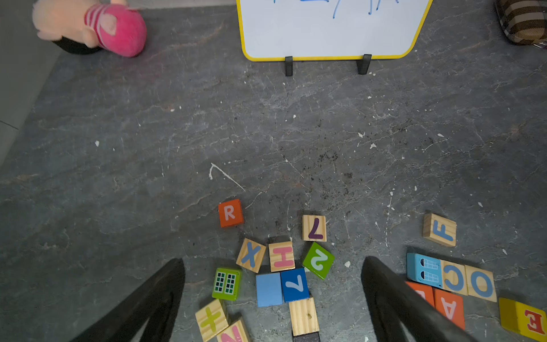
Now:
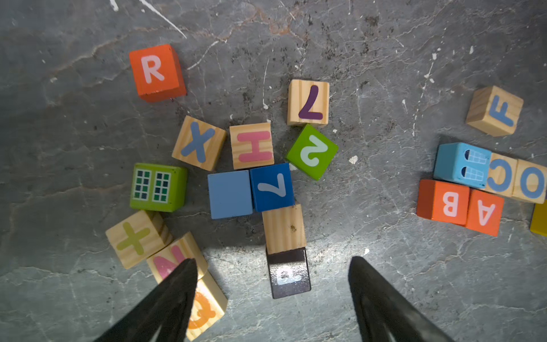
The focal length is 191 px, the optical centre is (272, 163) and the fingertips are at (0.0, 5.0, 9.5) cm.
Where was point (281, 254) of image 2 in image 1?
[302, 336]
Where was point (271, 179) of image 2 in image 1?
[293, 279]
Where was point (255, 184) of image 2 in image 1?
[283, 282]
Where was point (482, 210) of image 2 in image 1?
[446, 306]
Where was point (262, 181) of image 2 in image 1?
[288, 280]
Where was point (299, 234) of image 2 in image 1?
[313, 321]
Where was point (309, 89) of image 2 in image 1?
[313, 220]
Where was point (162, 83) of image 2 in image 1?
[233, 220]
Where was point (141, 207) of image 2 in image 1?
[217, 297]
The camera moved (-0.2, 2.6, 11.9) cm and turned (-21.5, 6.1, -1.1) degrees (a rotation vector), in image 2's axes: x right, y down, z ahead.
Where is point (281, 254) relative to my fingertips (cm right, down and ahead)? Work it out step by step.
Same point in image 1: (302, 336)
Lens distortion: small, but non-square pixels can throw off triangulation
Depth ≈ 13.8 cm
Right of the camera ≈ 0.6 cm
Down from the camera ≈ 6.2 cm
Offset = (right, down, depth) - fingertips = (0.6, 6.2, 13.8) - (0.0, 5.0, 9.5) = (0.6, 1.2, 4.3) cm
Between the fingers? no
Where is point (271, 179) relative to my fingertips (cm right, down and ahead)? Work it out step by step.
Same point in image 1: (293, 279)
Lens distortion: small, but non-square pixels can throw off triangulation
Depth ≈ 13.8 cm
Right of the camera = (x - centre x) · depth / focal length = (271 - 272) · 13.8 / 191 = -0.1 cm
Down from the camera = (y - centre y) · depth / focal length = (179 - 163) · 13.8 / 191 = 1.2 cm
Offset = (right, down, depth) - fingertips = (-0.1, 1.2, 13.8) - (0.0, 5.0, 9.5) = (-0.1, -3.8, 4.3) cm
Between the fingers? no
